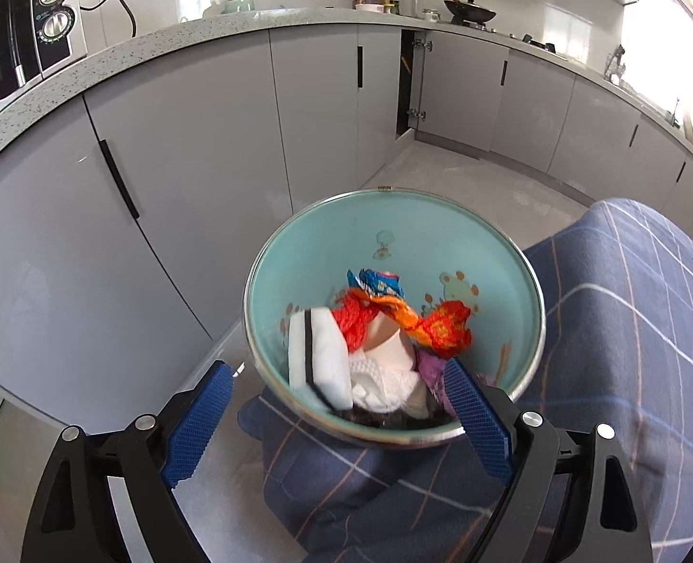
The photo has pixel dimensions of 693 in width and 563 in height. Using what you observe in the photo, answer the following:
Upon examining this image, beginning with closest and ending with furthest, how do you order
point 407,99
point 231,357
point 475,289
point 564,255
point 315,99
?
point 564,255 < point 475,289 < point 315,99 < point 231,357 < point 407,99

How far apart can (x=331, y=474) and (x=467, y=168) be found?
163.5 cm

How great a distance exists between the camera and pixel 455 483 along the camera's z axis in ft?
0.64

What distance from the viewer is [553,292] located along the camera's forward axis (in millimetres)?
217

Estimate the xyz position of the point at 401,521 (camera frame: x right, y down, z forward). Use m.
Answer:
(0.055, 0.226, 0.208)

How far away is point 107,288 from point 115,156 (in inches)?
8.73

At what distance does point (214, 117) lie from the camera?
1.464ft

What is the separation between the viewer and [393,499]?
9.08 inches

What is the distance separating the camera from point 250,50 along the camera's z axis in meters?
0.42

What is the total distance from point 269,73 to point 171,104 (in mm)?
245

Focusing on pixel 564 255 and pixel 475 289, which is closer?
pixel 564 255

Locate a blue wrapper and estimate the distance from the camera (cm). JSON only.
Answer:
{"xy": [377, 281], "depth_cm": 29.0}

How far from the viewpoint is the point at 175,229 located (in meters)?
0.48

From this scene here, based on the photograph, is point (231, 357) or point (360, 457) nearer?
point (360, 457)

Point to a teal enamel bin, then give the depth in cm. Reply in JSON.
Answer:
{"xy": [482, 236], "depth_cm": 24.7}

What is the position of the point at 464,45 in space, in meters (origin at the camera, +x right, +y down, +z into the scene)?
(0.633, -1.235, 1.089)

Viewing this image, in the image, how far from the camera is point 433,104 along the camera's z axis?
1447 mm

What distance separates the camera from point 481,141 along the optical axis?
147.0 centimetres

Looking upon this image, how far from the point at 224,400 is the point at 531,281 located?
8.63 inches
